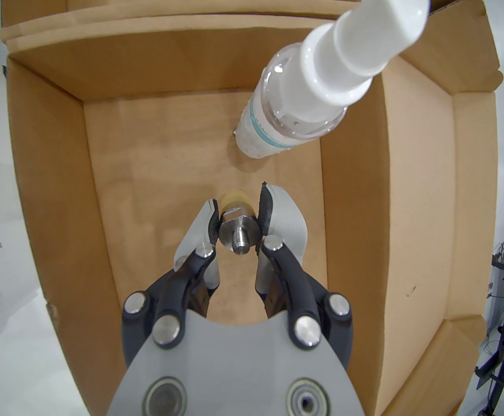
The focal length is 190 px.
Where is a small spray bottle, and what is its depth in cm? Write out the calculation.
Position in the image: (303, 94)
Edges: (300, 43), (360, 98)
Span in the image = √((360 − 300)² + (98 − 43)²) = 81 px
Physical span ≈ 2.6 cm
Depth = focal length × physical span ÷ span in the image = 190 × 2.6 ÷ 81 = 6.1 cm
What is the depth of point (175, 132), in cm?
16.1
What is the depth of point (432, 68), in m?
0.146
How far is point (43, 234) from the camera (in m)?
0.101
